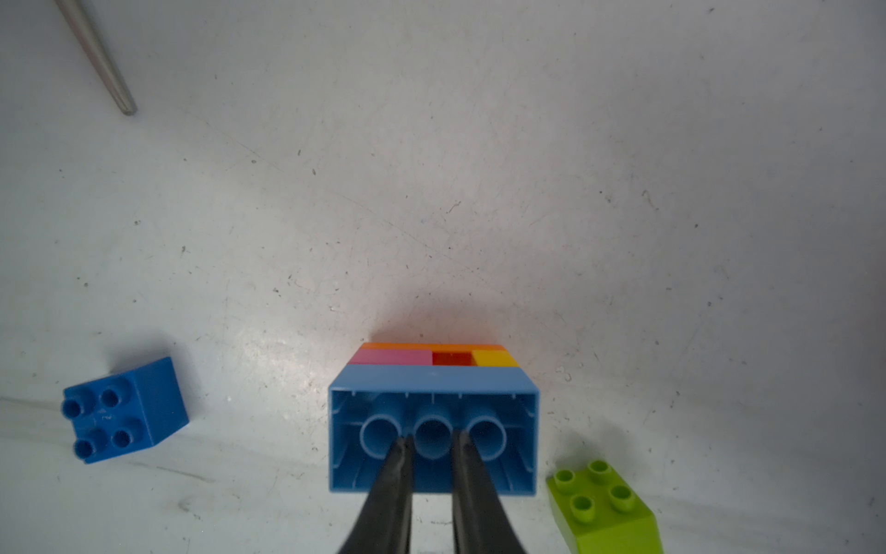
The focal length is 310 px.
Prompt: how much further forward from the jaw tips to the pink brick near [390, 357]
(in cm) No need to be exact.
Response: 3 cm

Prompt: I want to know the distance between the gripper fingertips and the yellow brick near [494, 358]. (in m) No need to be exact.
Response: 0.04 m

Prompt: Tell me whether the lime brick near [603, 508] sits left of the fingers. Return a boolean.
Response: False

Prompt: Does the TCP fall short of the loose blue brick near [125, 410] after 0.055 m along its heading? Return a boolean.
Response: False

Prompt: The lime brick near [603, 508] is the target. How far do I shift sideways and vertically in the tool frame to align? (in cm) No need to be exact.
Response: 7 cm to the right; 5 cm down

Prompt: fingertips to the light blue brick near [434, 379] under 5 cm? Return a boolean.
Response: True

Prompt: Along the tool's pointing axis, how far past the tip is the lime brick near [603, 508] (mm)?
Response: 12 mm

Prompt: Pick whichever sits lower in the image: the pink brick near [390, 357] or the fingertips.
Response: The fingertips

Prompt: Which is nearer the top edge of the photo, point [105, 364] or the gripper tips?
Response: Point [105, 364]

